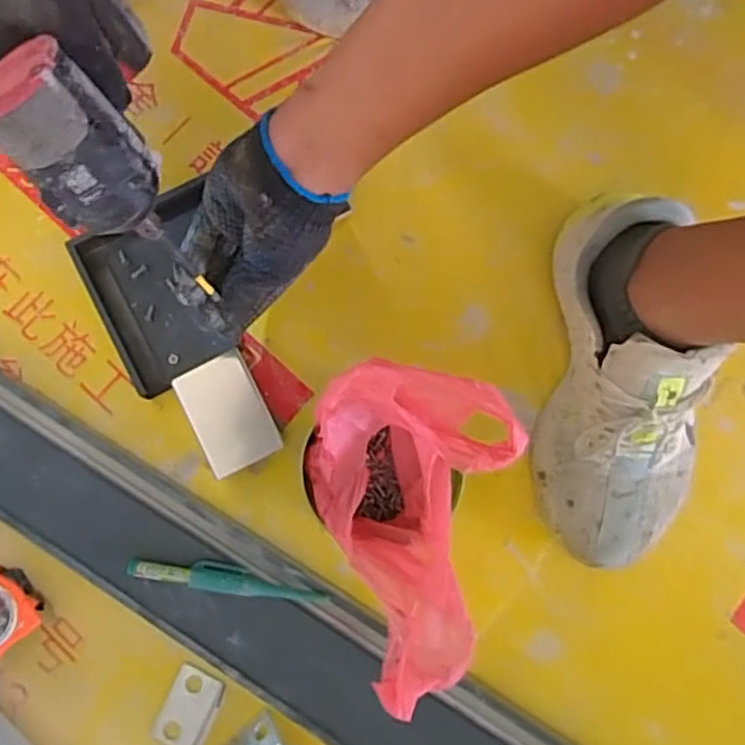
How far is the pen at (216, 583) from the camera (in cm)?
52.6
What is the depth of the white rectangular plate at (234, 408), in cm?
57.4
